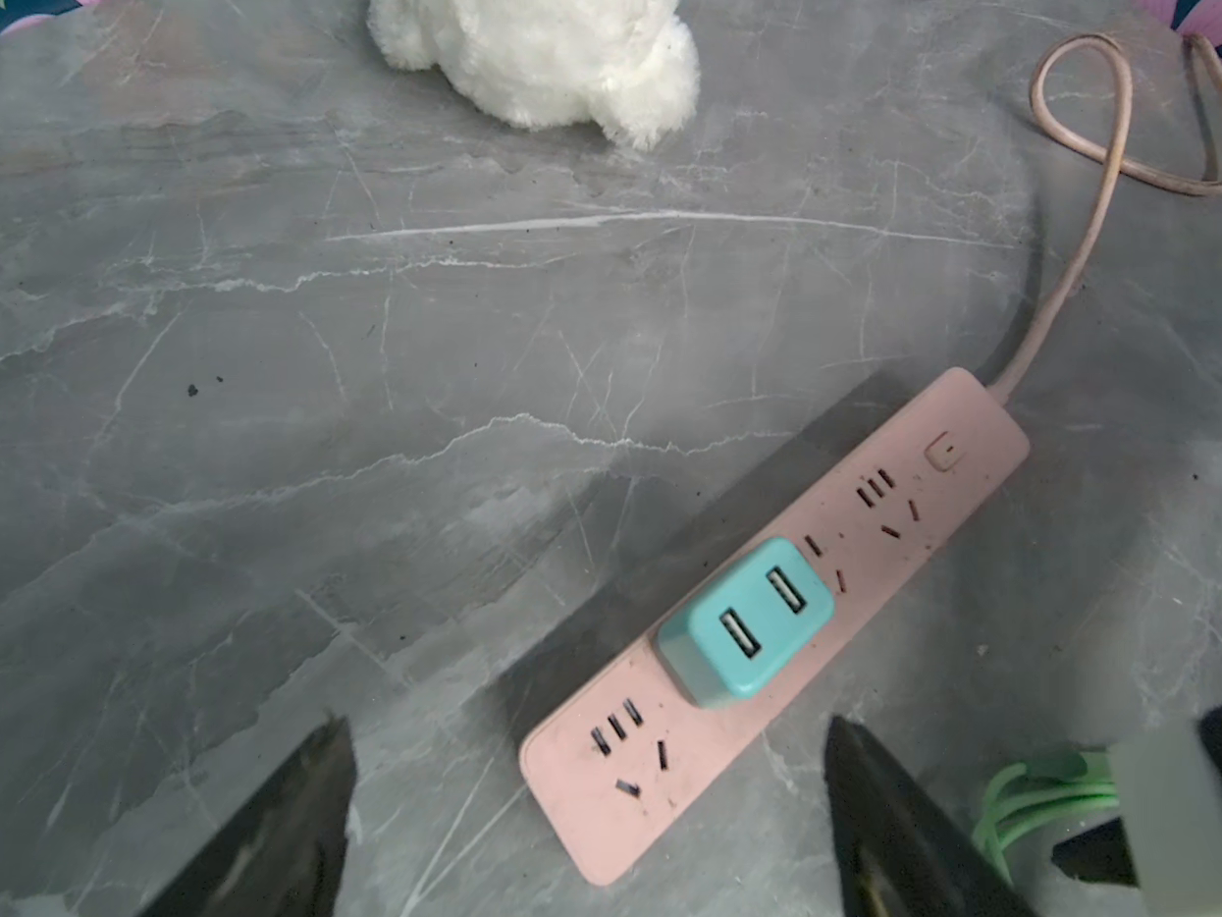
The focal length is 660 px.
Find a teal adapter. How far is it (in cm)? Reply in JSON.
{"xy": [744, 618], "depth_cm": 17.7}
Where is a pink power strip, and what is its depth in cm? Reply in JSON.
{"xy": [964, 485], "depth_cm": 25.5}
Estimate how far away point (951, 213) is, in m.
0.354
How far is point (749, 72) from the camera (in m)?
0.375
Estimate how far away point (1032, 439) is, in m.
0.302
